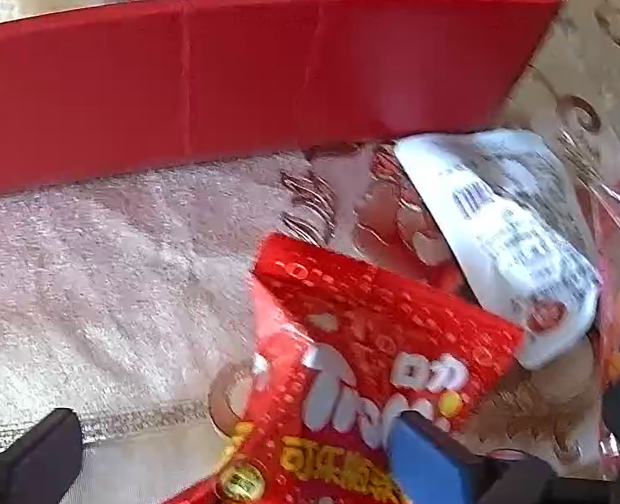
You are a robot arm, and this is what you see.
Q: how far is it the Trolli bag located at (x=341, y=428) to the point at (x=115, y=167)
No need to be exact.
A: 105 millimeters
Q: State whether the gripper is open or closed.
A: Open
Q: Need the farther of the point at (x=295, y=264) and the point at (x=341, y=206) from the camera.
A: the point at (x=341, y=206)
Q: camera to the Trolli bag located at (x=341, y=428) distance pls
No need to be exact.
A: 143 millimeters
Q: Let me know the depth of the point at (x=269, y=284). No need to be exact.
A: 153 millimeters
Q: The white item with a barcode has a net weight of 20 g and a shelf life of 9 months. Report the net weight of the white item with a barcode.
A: The white item with a barcode has a net weight of 20 g.
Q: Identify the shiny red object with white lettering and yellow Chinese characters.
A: A packaged snack bag
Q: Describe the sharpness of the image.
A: Somewhat blurry
